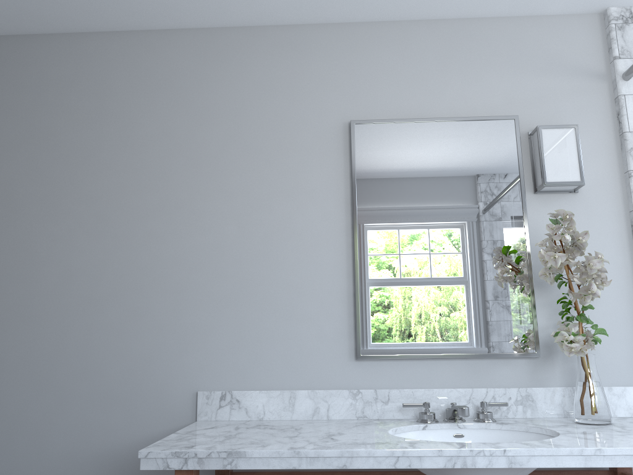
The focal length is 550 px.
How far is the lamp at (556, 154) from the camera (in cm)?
220.7
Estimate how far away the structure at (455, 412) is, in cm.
198.5
